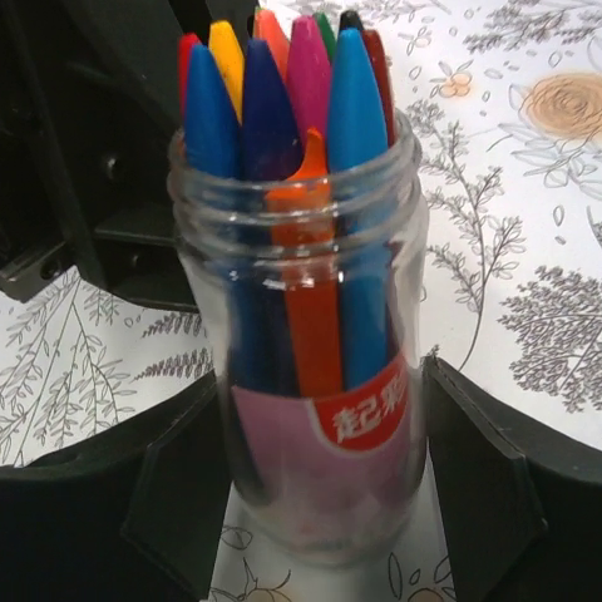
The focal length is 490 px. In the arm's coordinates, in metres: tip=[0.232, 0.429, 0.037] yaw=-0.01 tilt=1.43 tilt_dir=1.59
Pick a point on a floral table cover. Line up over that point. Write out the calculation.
Floral table cover: at (576, 122)
Where the gripper would land: (345, 393)
Error right in the picture ~ 0.099 m
Error up in the picture ~ 0.108 m
Picture right, in the arm's axes = (cos(yaw), sin(yaw)) = (cos(-0.01), sin(-0.01)) = (1.000, -0.010)
Picture up, in the arm's axes = (-sin(yaw), cos(yaw)) = (0.010, 1.000)
Move = error right * picture right + error up * picture up = 0.099 * (1.000, -0.010) + 0.108 * (0.010, 1.000) = (0.100, 0.107) m
New position = tip + move = (0.232, 0.429) + (0.100, 0.107) = (0.332, 0.536) m
Length of the move = sqrt(0.100**2 + 0.107**2) = 0.146 m
Lined up before the move (within 0.02 m)? 0.146 >= 0.02, so no
